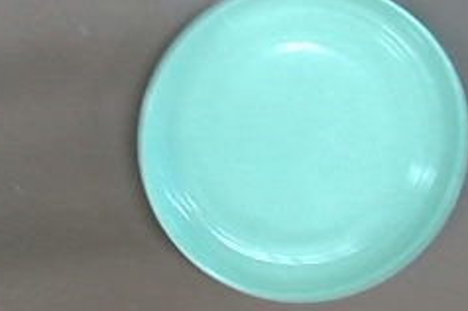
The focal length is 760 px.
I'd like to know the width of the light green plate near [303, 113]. 19.8 centimetres
